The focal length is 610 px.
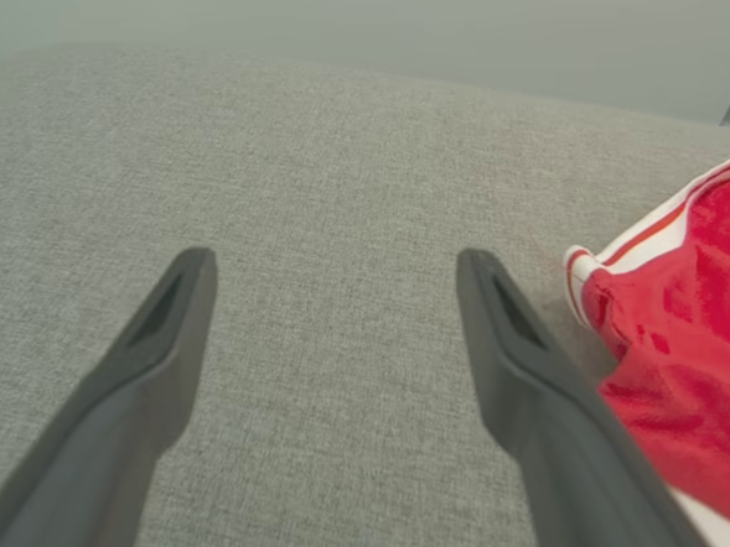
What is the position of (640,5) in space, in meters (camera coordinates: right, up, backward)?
(0.279, 0.274, -0.620)

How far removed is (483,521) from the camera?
174mm

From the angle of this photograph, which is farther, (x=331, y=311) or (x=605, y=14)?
(x=605, y=14)

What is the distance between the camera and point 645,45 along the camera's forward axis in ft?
2.119

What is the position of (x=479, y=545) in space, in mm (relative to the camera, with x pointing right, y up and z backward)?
(30, -73, -170)

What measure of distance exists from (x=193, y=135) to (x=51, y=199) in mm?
79

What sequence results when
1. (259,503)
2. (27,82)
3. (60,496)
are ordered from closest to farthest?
(60,496) < (259,503) < (27,82)

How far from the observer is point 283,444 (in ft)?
0.600

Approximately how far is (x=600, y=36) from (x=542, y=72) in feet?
0.221

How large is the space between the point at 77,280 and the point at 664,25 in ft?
2.095

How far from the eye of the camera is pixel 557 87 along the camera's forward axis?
68.7 centimetres

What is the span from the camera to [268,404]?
19.2 centimetres

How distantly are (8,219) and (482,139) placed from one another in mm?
236

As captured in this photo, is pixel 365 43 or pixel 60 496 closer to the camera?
pixel 60 496

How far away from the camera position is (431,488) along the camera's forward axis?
7.05 inches

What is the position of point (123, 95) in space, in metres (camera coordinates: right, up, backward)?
(-0.140, 0.104, -0.337)

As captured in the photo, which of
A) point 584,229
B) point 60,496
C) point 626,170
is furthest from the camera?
point 626,170

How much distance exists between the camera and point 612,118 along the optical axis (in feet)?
1.234

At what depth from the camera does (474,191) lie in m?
0.287

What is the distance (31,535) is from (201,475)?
0.120 meters

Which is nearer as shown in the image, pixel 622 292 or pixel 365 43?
pixel 622 292

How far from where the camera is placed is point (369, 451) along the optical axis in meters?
0.185
